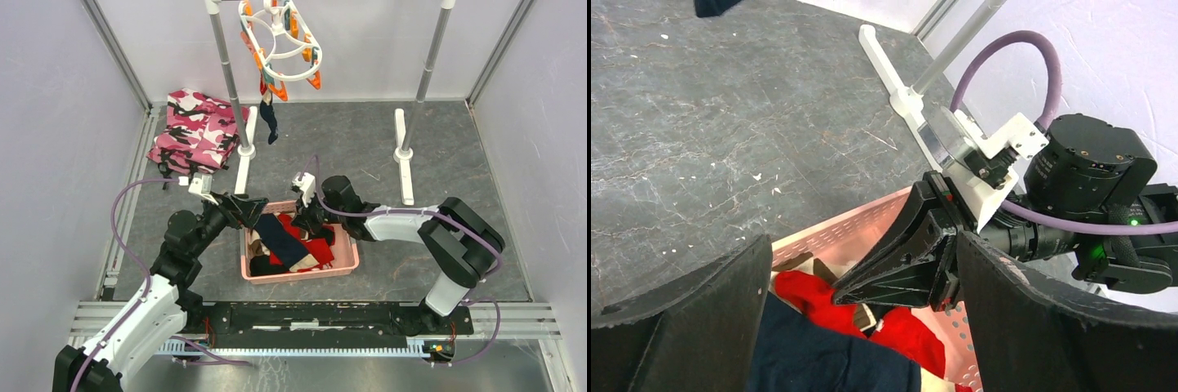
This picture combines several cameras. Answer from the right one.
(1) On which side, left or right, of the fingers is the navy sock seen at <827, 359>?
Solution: left
